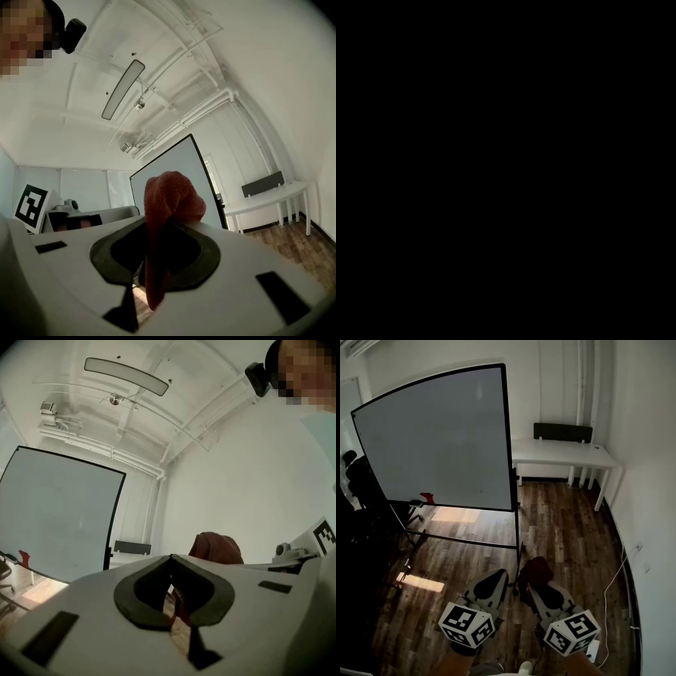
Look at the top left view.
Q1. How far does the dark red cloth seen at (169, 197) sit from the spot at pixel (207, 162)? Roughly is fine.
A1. I'd say 238 cm.

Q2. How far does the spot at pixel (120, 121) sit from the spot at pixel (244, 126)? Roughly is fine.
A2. I'd say 331 cm.

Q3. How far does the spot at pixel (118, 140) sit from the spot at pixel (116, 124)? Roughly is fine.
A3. I'd say 57 cm.

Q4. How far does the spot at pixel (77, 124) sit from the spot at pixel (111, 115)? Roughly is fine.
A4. I'd say 175 cm.

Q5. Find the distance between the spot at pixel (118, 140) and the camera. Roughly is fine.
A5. Roughly 318 cm from the viewpoint.

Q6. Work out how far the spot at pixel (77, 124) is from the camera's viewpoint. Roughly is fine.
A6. Looks like 213 cm.

